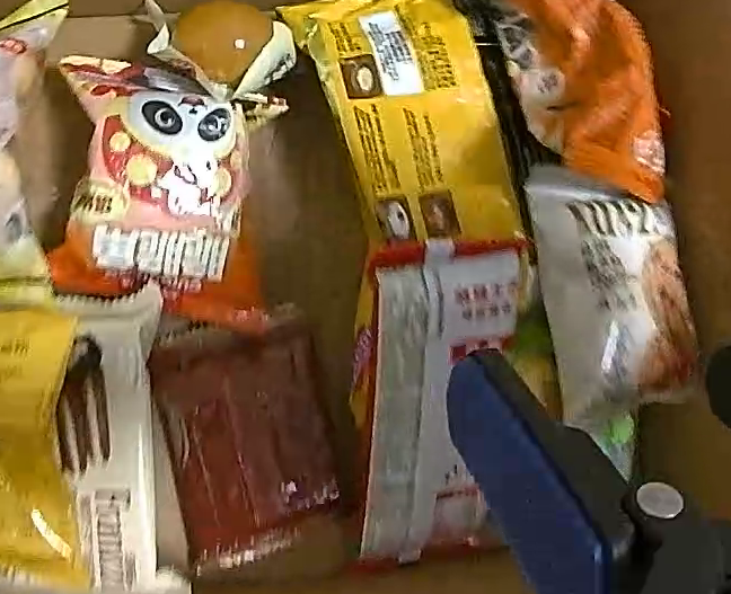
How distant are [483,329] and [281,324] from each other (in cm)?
7.5

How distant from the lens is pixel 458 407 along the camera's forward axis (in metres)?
0.122

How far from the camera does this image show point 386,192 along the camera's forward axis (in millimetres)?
237

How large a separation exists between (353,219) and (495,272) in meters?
0.064

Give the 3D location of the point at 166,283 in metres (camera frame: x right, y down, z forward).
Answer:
(-0.067, -0.004, 0.230)

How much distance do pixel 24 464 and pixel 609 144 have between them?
21.4 centimetres

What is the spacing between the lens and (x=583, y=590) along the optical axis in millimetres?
82

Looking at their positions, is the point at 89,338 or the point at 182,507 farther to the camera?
the point at 182,507

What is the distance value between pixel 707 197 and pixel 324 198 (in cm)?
15.8

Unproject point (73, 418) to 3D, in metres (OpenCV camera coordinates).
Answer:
(-0.092, 0.042, 0.211)

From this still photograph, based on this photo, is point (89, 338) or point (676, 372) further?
point (676, 372)

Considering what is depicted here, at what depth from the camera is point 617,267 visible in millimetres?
237

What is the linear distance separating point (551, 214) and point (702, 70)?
92 millimetres

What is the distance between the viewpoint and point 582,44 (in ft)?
0.756

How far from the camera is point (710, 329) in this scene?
26.3 cm

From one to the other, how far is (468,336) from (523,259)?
34 mm

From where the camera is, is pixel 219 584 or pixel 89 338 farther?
pixel 219 584

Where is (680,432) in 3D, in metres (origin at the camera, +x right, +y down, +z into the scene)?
(0.139, 0.063, 0.278)

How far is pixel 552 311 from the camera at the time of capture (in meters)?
0.246

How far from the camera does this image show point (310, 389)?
0.852ft

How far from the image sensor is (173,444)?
245mm
